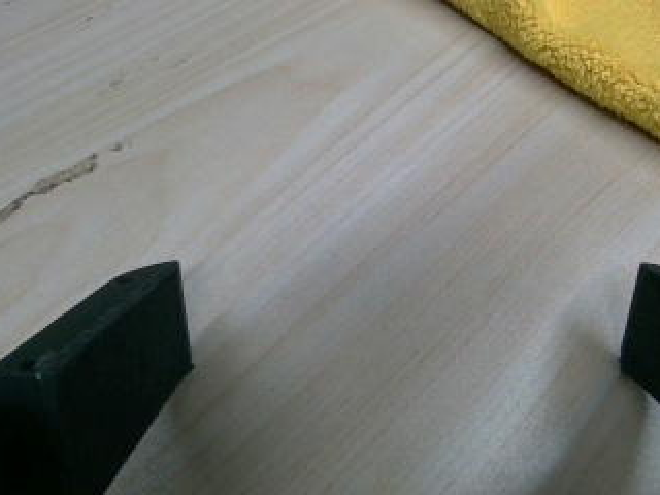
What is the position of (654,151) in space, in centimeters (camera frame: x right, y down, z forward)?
(8.8, -2.6, 11.4)

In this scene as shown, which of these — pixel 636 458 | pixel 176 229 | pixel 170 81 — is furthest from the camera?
pixel 170 81

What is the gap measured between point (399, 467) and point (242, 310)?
0.047 metres

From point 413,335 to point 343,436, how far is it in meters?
0.025

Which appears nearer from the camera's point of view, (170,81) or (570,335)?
(570,335)

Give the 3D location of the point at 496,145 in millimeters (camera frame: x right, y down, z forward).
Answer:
(45, -28, 118)

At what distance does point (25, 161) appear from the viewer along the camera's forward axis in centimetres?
12.6

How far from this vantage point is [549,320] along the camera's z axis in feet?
0.314

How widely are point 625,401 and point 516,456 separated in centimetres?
2.6

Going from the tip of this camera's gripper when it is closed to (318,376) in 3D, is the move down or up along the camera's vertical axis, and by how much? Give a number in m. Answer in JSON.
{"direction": "down", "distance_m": 0.021}

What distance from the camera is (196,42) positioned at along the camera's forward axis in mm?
144

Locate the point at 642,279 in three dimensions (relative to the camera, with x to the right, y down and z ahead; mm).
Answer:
(54, 6, 73)

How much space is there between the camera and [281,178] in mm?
118

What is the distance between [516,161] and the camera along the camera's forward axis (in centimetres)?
11.5

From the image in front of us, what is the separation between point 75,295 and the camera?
0.106m

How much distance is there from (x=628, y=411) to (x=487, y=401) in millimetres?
29

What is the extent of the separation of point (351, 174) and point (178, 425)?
0.070 m

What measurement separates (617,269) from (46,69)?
0.559ft

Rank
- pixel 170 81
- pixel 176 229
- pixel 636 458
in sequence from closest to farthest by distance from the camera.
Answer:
pixel 636 458 → pixel 176 229 → pixel 170 81

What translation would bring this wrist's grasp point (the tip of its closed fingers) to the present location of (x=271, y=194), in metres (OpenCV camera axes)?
(-0.034, -0.020, 0.004)

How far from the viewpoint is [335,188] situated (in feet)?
0.378

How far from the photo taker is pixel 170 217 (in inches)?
4.51

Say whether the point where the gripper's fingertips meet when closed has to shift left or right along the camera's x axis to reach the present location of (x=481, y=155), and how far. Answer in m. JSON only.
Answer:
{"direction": "right", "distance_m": 0.022}

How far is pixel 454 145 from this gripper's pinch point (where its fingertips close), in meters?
0.038

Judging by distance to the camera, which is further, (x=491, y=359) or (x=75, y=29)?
(x=75, y=29)

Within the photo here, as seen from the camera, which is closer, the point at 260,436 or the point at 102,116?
the point at 260,436

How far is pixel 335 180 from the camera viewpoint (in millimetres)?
116
